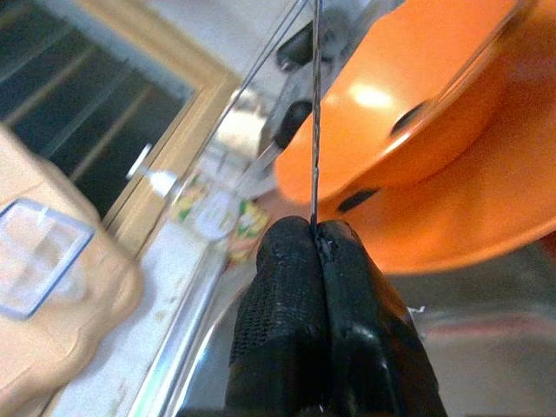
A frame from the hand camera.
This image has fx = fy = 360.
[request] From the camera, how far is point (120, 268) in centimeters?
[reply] 45.8 cm
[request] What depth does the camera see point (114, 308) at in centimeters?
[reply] 43.5 cm
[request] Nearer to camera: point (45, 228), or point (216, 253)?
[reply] point (45, 228)
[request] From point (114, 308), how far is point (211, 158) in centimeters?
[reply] 27.9 cm
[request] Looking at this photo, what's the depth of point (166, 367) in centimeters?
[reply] 43.1 cm
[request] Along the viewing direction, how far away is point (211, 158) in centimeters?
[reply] 59.3 cm
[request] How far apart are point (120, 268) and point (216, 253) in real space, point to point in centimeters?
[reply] 13.3 cm
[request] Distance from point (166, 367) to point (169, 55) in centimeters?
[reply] 57.0 cm
